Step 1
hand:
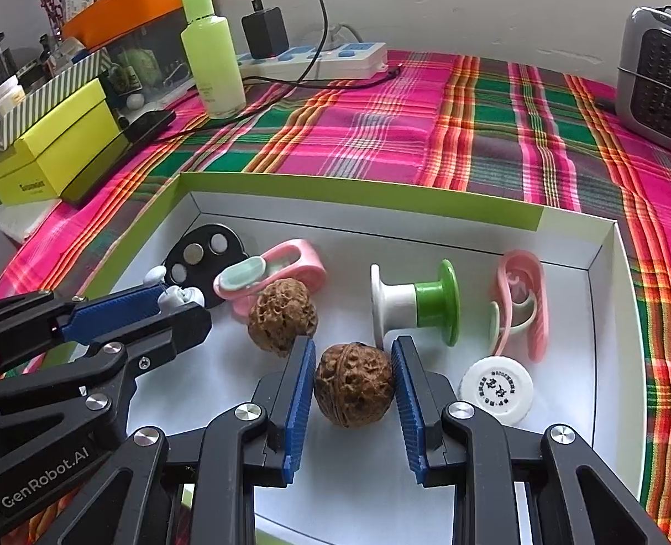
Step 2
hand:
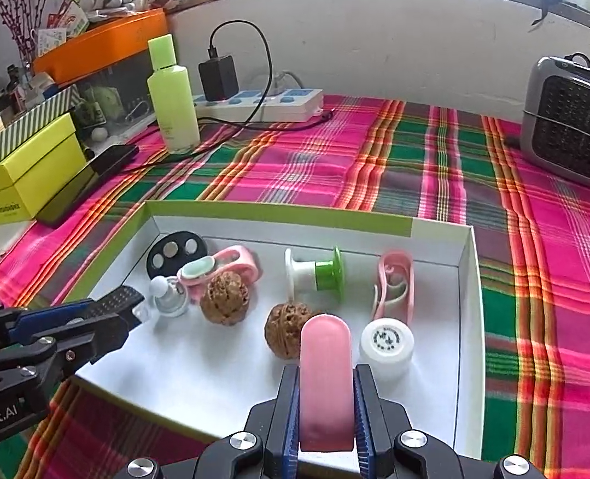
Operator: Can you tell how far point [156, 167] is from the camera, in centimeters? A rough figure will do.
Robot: It's roughly 38 cm from the lens.
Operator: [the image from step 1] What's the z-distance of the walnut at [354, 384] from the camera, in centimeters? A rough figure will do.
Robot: About 10 cm from the camera.
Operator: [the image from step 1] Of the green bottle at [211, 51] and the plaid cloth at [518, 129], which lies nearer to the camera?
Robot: It looks like the plaid cloth is nearer.
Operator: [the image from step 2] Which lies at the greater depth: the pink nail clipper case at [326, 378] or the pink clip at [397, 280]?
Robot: The pink clip is further away.
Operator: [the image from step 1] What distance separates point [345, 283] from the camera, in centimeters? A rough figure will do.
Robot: 16 cm or so.
